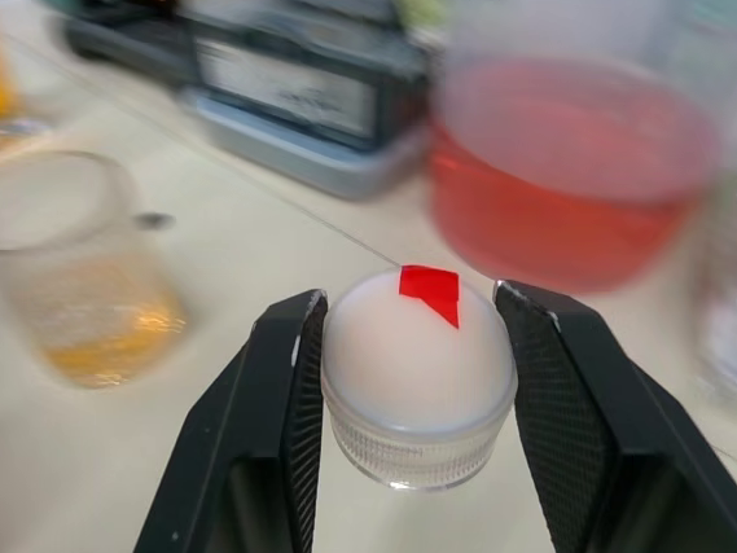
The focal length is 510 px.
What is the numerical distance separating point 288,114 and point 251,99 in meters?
0.033

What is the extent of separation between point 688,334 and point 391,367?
10.30 inches

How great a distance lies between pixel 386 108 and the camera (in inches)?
12.50

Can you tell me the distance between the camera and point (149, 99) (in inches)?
17.42

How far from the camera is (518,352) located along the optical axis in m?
0.090

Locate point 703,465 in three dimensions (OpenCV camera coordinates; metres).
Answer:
(0.039, 0.022, 0.059)

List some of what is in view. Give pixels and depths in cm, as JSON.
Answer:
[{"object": "cap", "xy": [417, 376], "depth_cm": 8.1}]

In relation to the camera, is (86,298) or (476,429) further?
(86,298)

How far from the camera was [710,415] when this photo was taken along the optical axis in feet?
0.809

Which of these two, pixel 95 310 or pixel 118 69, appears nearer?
pixel 95 310

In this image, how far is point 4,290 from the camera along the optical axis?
0.193 m

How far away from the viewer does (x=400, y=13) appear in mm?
331

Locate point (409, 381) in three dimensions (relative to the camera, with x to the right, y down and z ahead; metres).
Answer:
(0.007, 0.017, 0.080)

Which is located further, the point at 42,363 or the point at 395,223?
the point at 395,223

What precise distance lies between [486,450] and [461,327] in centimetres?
2.1

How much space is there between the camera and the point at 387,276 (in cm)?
9.6

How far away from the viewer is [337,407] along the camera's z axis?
8.4 centimetres

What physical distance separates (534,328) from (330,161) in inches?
10.62
